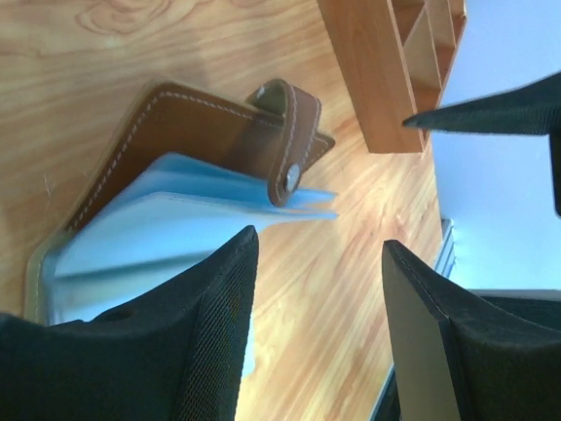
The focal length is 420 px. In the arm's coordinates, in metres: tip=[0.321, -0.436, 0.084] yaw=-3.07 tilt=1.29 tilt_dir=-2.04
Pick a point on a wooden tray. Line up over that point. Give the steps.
Wooden tray: at (394, 28)
Spot straight below the gripper: (175, 238)
Offset right in the image ≈ 0.129 m
Offset up in the image ≈ 0.142 m
Image right, in the arm's axes = (cos(yaw), sin(yaw)) = (cos(-3.07), sin(-3.07)) = (-0.997, -0.072)
Image up, in the arm's axes = (-sin(yaw), cos(yaw)) = (0.072, -0.997)
Move = offset right * image right + offset up * image up = 0.129 * (-0.997, -0.072) + 0.142 * (0.072, -0.997) = (-0.118, -0.151) m
Goal = tip + move = (0.321, -0.436) + (-0.118, -0.151) = (0.203, -0.587) m
Length of the move = sqrt((-0.118)^2 + (-0.151)^2) = 0.192 m
Lined up before the move (within 0.02 m)? 0.192 >= 0.02, so no
